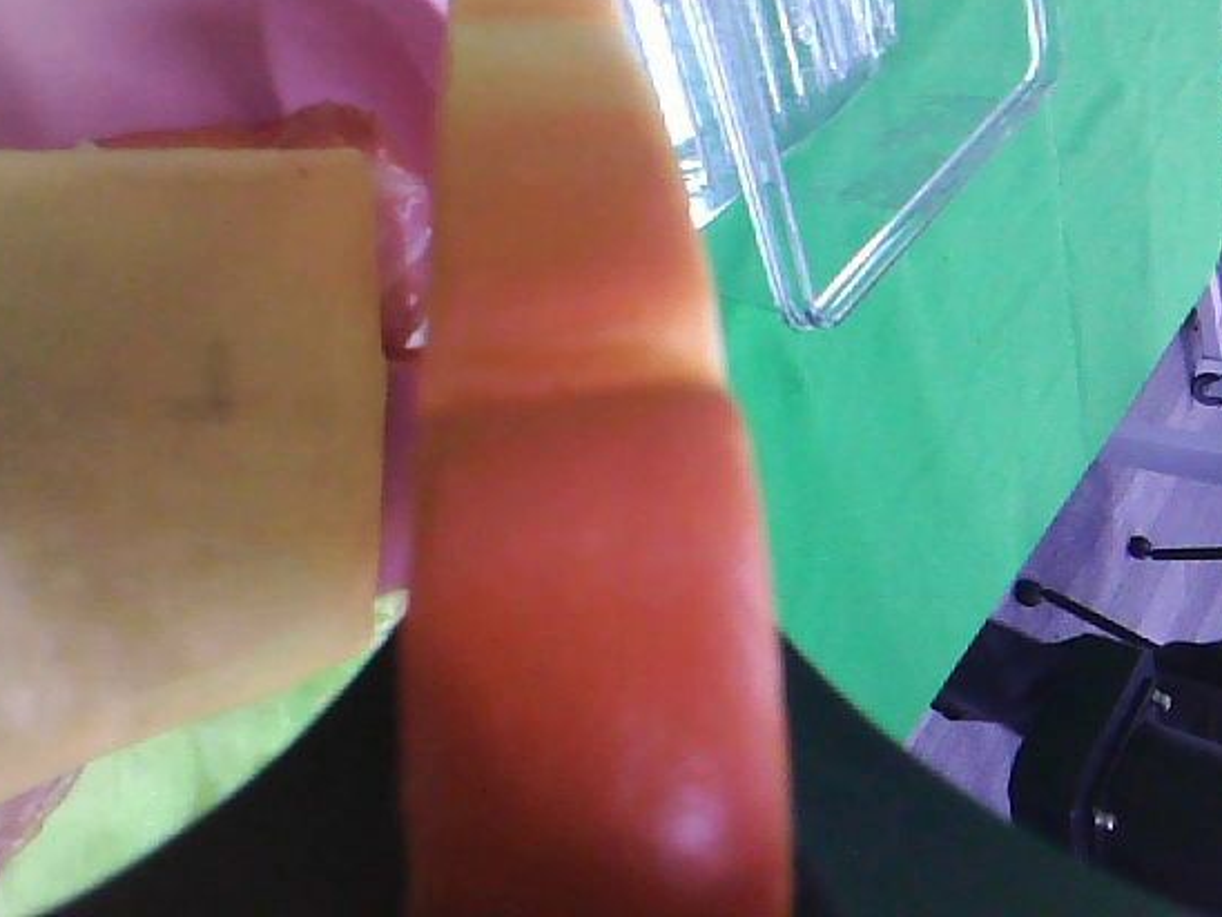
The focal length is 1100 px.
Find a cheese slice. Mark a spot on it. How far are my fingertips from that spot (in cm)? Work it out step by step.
Where the fingertips would meet: at (570, 621), depth ≈ 12.1 cm
Cheese slice: at (125, 380), depth ≈ 13.7 cm
Ahead = object depth − fingertip depth = 13.7 − 12.1 = 1.6 cm
Right of the fingertips ≈ -5.5 cm
Down from the fingertips ≈ -2.6 cm
Straight-line distance = √(ahead² + right² + down²) = √(1.6² + (-5.5)² + (-2.6)²) = 6.3 cm
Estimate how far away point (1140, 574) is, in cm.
262.1
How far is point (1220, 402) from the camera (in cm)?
261.7
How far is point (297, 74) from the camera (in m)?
0.177
